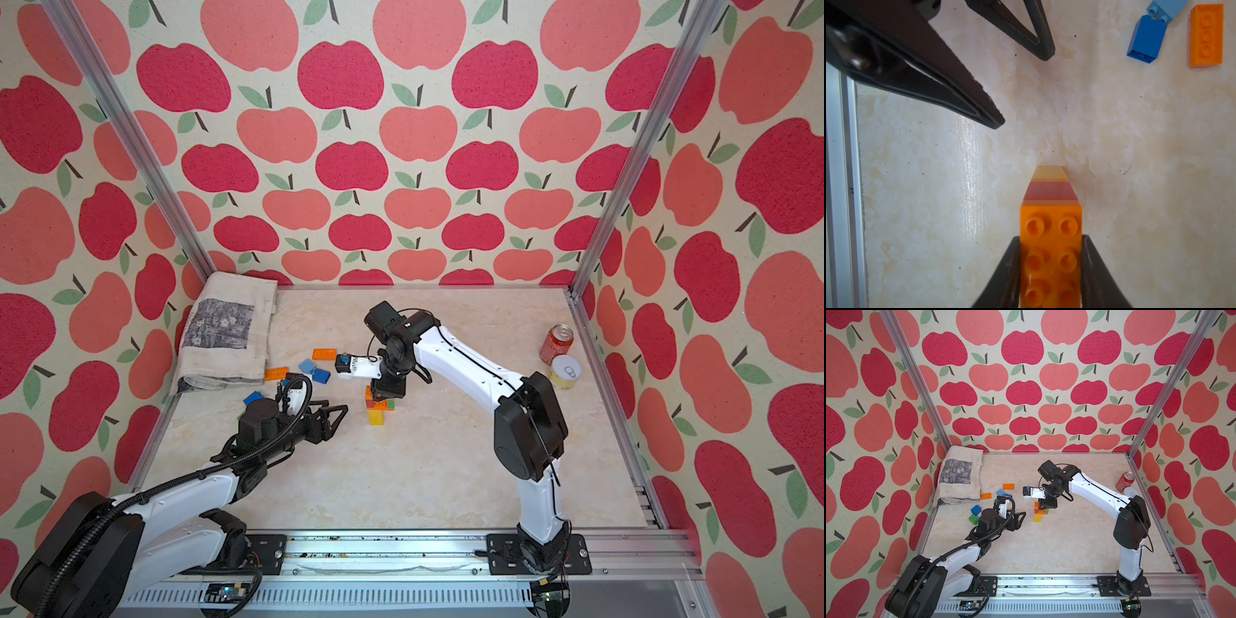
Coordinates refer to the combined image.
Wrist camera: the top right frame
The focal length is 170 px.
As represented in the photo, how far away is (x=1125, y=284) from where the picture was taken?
0.22m

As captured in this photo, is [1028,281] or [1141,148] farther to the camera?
[1141,148]

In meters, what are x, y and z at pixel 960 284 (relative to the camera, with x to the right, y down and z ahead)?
(-0.092, 0.162, 0.246)

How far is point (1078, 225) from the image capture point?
76 mm

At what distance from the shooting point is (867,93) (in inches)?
9.47

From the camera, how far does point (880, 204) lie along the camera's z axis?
249 millimetres

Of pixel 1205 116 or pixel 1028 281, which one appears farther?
pixel 1205 116

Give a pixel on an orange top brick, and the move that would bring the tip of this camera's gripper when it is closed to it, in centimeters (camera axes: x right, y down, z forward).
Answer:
(1050, 227), offset (-0.2, -1.8, -2.0)

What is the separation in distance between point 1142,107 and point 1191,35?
0.319ft

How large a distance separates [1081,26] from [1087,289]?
245 mm

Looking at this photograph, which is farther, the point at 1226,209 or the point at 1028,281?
the point at 1226,209

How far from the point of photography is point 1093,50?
8.10 inches

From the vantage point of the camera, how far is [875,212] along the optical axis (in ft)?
0.82

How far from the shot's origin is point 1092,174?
0.22m

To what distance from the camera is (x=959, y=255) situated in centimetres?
24.3

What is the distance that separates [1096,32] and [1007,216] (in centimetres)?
24.7

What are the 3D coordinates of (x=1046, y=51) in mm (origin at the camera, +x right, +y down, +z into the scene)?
(12, -72, 127)

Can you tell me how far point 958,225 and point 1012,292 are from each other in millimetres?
201
